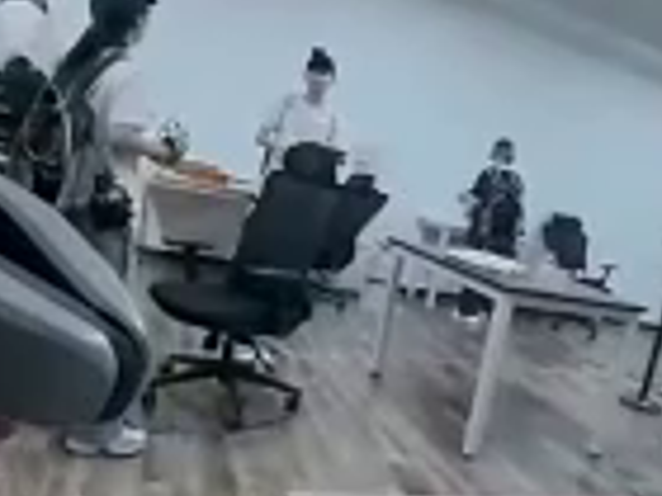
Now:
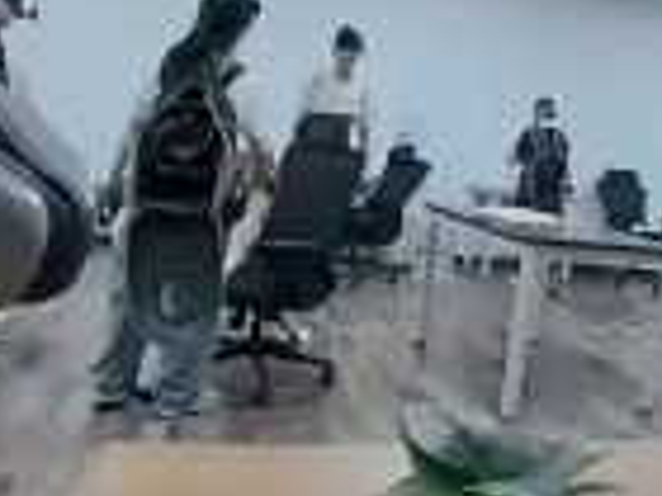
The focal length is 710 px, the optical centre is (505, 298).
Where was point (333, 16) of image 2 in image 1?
[305, 37]
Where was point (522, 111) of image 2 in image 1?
[481, 151]
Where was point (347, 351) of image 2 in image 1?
[307, 377]
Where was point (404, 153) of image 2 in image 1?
[363, 182]
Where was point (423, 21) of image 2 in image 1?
[389, 51]
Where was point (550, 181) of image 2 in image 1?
[505, 224]
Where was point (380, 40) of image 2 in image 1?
[349, 66]
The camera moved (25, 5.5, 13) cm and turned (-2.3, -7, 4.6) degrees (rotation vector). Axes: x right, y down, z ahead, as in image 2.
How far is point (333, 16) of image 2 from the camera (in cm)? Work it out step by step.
Match in image 1: (305, 37)
Lens distortion: too large to triangulate
Depth ≈ 479.3 cm
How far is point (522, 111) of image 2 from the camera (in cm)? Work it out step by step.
Match in image 1: (481, 151)
Lens distortion: small
Corrected for the turn = (481, 151) rotated by (2.3, 7, -4.6) degrees = (555, 120)
Disparity in x = 555 - 522 = 33 px
Pixels from centre = 555 - 505 = 50 px
Depth = (focal length · move right - pixels from centre · move ahead) / disparity = (710 · 25 - 50 · 13) / 33 = (17750 - 650) / 33 = 17100 / 33 = 518.2 cm
